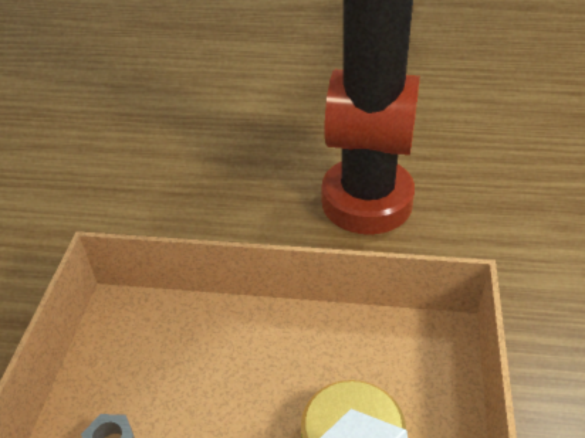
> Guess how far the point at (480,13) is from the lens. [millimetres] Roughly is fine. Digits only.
1091
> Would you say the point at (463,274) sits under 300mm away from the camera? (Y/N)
N
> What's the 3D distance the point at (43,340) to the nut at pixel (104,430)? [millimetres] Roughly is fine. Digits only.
97
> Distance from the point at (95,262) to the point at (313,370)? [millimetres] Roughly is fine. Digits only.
246
